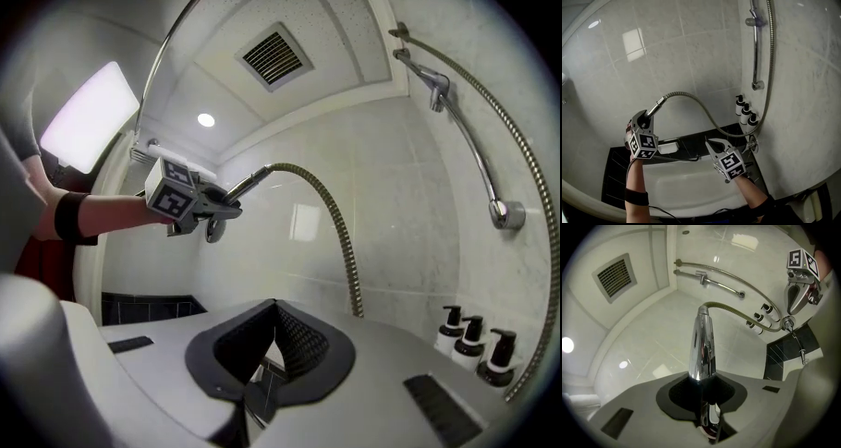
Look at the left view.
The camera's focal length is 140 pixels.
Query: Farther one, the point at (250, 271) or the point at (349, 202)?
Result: the point at (250, 271)
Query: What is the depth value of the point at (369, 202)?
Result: 41.8 cm
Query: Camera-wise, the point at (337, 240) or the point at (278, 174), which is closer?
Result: the point at (337, 240)
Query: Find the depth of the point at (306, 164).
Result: 61.3 cm
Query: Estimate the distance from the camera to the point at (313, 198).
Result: 54.7 cm
